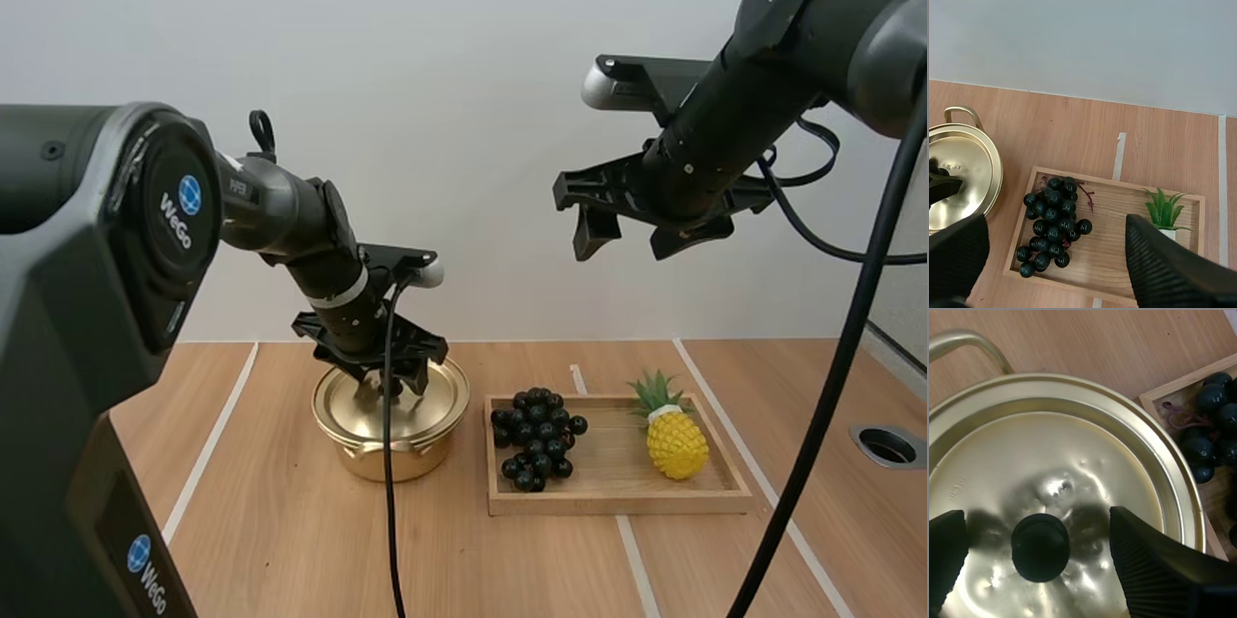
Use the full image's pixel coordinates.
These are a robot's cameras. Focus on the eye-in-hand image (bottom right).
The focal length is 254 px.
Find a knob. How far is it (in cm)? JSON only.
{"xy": [1041, 547], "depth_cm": 10.0}
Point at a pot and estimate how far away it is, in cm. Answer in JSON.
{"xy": [946, 345], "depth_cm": 11.5}
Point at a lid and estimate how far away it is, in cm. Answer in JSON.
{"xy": [1051, 454], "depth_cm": 13.1}
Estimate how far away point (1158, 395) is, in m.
0.193
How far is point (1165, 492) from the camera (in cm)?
13.8
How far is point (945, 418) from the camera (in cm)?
12.2
